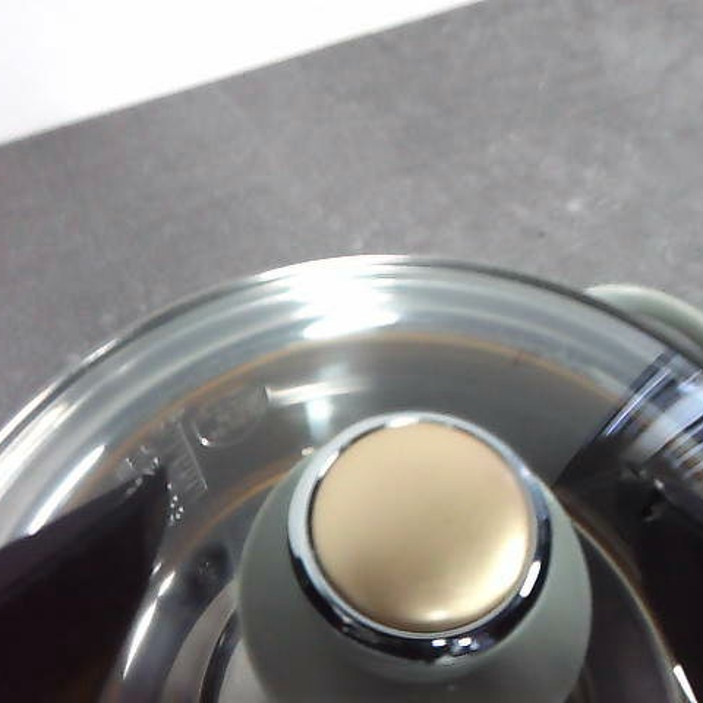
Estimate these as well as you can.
**Question:** How much lateral travel brings the tool tip in line with the lid seen at (252, 372)? Reply in plain English.
**Answer:** About 4.6 centimetres to the left, I think.

**Question:** how far forward must the claw go to be level with the lid seen at (252, 372)
Reply in plain English.
**Answer:** 8.4 centimetres from the fingertips.

